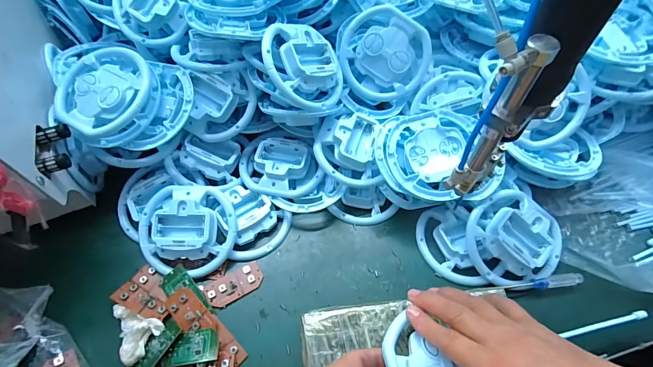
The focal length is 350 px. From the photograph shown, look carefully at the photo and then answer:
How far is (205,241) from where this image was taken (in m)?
0.36

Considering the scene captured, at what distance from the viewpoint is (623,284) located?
36.2cm

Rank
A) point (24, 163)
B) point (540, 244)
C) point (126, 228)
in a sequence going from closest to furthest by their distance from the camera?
point (24, 163) < point (540, 244) < point (126, 228)

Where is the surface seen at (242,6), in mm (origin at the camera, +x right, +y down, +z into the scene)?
(-90, -190, 369)

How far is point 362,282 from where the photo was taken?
1.220 feet

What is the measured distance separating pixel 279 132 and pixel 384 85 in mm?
143

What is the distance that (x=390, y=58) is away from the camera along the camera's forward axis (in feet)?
1.33

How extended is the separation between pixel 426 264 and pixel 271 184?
0.648 feet

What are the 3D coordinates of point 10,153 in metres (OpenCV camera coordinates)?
(-0.262, -0.025, 0.287)

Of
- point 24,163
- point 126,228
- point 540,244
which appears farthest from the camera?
point 126,228

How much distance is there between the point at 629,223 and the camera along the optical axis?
0.41 metres

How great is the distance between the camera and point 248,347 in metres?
0.34

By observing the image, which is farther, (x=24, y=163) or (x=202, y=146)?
(x=202, y=146)

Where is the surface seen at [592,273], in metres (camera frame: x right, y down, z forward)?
(0.289, 0.097, 0.374)

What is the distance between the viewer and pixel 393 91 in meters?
0.42

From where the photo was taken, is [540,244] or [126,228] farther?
[126,228]

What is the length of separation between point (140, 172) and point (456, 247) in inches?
14.98

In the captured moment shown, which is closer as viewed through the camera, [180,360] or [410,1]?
[180,360]

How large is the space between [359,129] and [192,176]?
0.21m

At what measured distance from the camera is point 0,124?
0.942 ft

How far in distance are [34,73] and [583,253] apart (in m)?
0.63

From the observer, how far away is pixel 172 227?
37.4 cm

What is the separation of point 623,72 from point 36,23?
67.7cm
